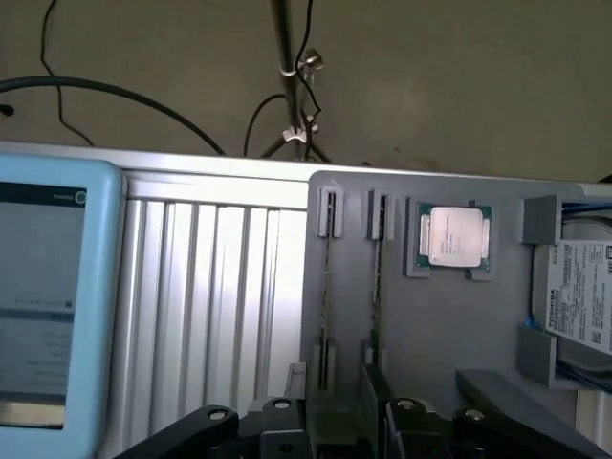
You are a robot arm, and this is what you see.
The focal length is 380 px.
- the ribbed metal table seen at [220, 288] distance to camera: 291mm
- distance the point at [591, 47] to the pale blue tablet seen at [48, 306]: 1534mm
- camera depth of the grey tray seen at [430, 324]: 278mm
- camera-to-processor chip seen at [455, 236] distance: 266mm
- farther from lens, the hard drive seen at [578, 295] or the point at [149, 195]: the point at [149, 195]
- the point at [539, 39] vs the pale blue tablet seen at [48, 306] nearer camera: the pale blue tablet seen at [48, 306]
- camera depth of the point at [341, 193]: 258mm
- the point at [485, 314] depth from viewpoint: 278mm
